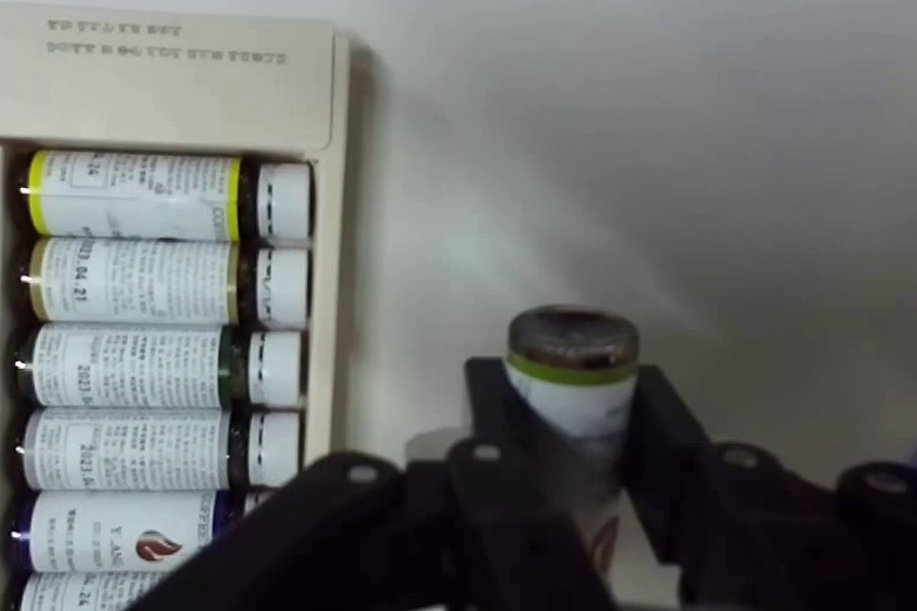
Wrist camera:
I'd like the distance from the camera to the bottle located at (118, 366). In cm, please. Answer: About 24.0 centimeters from the camera.
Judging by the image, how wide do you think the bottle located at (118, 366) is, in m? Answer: Maybe 0.023 meters.
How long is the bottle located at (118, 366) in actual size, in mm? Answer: Looks like 80 millimeters.
